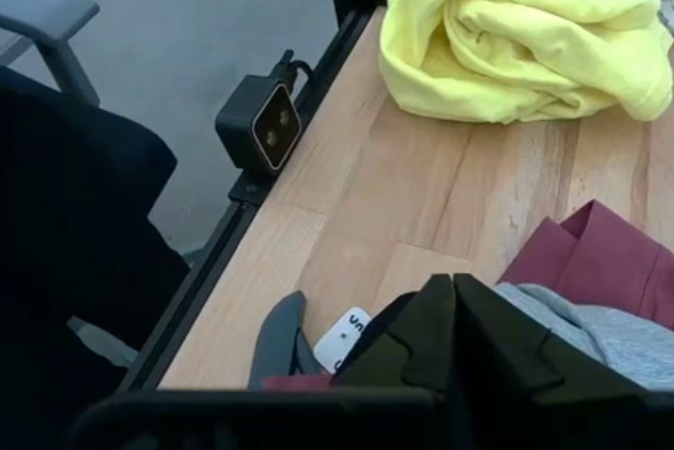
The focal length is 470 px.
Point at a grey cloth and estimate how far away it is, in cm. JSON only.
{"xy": [635, 355], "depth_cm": 18.4}
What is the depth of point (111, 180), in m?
0.674
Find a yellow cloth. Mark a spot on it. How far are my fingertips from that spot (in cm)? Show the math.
Where the fingertips would meet: pixel (448, 291), depth ≈ 10.9 cm
Yellow cloth: pixel (525, 25), depth ≈ 27.8 cm
Ahead = object depth - fingertip depth = 27.8 - 10.9 = 16.9 cm
Right of the fingertips ≈ 6.2 cm
Down from the fingertips ≈ -12.8 cm
Straight-line distance = √(ahead² + right² + down²) = √(16.9² + 6.2² + (-12.8)²) = 22.1 cm
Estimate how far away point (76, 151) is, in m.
0.663
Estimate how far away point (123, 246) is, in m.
0.649
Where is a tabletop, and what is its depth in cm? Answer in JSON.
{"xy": [504, 178], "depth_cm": 30.8}
